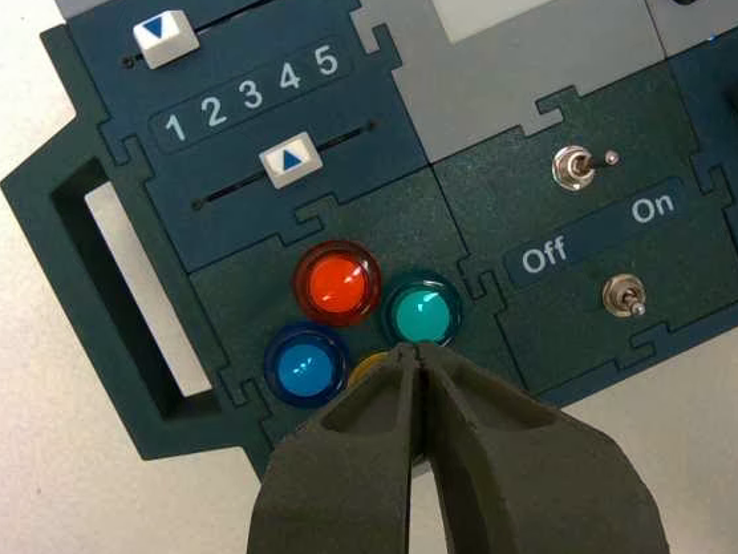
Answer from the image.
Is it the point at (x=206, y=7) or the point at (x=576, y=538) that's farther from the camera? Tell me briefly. It's the point at (x=206, y=7).
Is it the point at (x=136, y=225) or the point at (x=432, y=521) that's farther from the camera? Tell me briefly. It's the point at (x=432, y=521).
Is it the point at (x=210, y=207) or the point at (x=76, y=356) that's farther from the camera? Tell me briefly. It's the point at (x=76, y=356).
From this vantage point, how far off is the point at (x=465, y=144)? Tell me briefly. I'd estimate 21.2 cm.
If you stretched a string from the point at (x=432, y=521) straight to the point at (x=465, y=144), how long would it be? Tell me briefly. Roughly 21.6 cm.
